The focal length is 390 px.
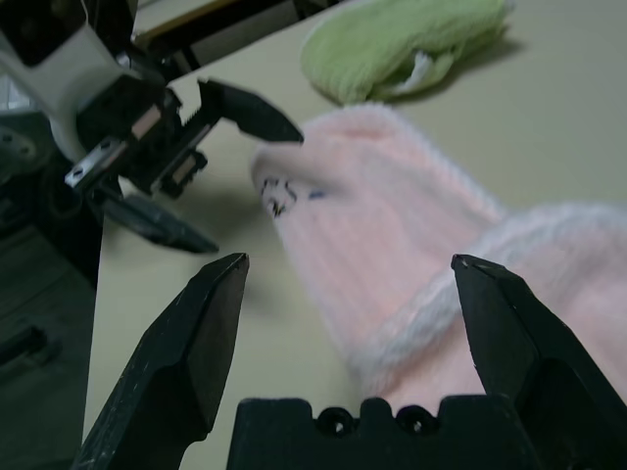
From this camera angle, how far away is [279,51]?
51.0 cm

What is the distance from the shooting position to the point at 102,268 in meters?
0.294

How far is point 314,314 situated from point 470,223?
96mm

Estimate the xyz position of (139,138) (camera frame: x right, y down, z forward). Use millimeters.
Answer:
(-100, -55, 223)

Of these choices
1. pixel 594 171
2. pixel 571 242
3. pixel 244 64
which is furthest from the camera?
pixel 244 64

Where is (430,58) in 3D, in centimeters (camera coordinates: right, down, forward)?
(9.9, -14.7, 32.3)

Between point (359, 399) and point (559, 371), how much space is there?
10.6 centimetres

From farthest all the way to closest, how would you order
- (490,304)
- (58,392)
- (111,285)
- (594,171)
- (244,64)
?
1. (58,392)
2. (244,64)
3. (111,285)
4. (594,171)
5. (490,304)

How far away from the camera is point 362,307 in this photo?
190 mm

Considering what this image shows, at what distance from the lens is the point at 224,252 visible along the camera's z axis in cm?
26.2

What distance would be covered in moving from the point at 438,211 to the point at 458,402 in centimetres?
17.2

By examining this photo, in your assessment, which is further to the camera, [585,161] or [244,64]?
[244,64]

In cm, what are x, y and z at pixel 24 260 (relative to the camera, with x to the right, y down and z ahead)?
(-131.9, 12.5, 174.7)

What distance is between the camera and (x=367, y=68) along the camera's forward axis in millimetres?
316

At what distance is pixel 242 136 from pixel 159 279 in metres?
0.172

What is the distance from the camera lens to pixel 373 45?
1.073 feet

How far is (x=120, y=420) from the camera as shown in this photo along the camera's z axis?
0.066m

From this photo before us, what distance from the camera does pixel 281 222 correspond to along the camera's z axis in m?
0.257

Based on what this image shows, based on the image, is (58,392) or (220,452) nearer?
(220,452)

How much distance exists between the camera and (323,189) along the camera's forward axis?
0.266 metres

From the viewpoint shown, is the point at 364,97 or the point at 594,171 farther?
the point at 364,97

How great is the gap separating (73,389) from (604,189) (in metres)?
1.357

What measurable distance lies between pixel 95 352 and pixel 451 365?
0.673 feet
